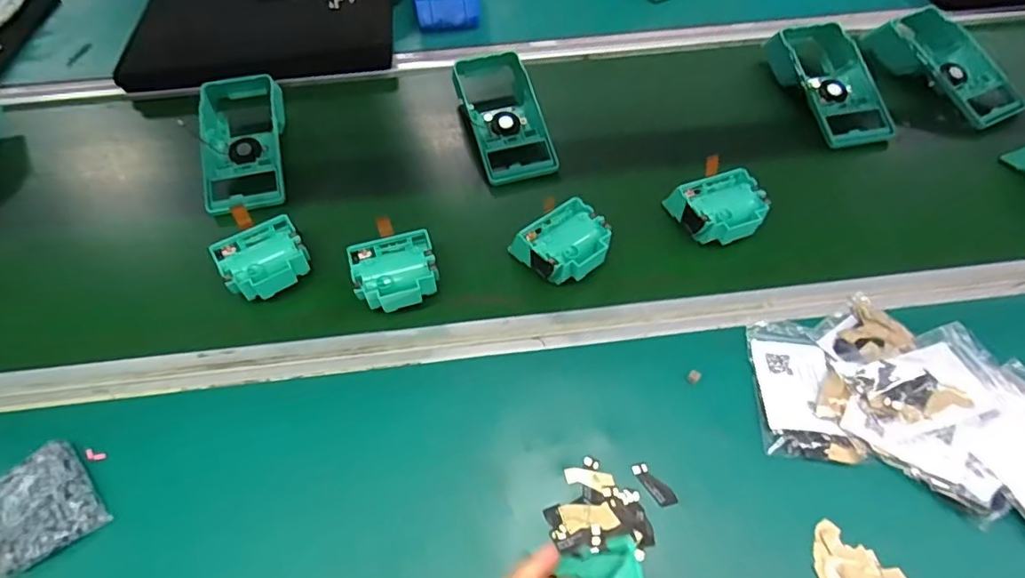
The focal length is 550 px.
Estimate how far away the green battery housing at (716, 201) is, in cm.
53.8
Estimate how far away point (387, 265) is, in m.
0.479
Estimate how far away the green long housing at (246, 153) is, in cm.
60.6
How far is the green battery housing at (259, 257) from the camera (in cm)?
51.0
